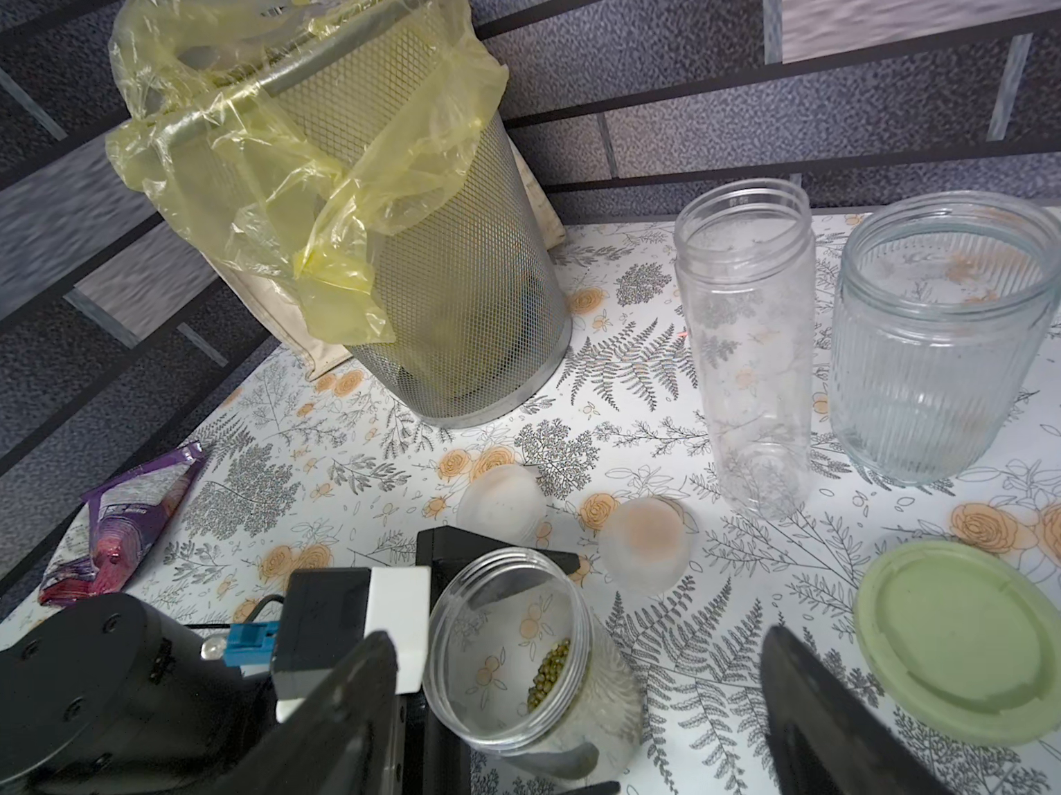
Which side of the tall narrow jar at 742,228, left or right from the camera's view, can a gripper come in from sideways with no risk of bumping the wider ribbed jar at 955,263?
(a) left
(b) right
(a)
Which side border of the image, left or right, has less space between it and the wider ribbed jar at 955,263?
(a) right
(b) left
(a)
